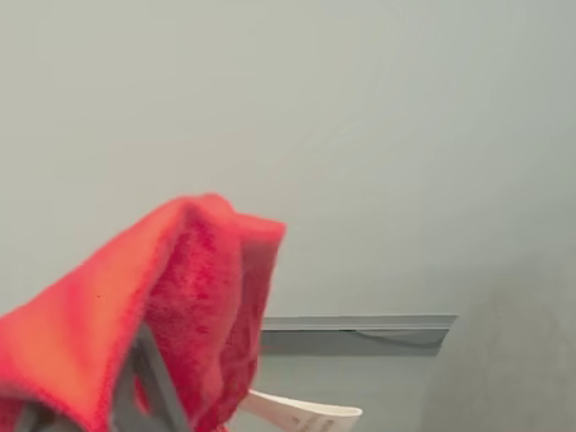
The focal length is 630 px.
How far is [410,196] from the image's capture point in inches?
29.28

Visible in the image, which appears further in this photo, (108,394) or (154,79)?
(154,79)

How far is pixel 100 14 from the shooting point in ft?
2.030

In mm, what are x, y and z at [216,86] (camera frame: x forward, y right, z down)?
(666, -74, -133)

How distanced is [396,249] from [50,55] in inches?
17.31

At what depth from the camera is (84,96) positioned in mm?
657

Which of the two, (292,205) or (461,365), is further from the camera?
(292,205)

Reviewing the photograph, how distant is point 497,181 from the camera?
74.2 cm

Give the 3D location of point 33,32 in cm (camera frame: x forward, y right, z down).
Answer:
(62.0, -25.5, -19.2)

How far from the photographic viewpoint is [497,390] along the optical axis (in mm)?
407

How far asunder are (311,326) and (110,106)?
37.4 centimetres

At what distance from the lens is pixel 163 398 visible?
7.9cm

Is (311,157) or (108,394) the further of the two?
(311,157)

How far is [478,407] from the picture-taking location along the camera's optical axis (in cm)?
42.1

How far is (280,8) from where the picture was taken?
63.5cm

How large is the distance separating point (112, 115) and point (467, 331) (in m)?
0.406

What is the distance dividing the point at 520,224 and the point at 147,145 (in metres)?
0.409

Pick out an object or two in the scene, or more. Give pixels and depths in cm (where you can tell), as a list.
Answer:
- white care tag (305, 419)
- garment (171, 286): 9.9 cm
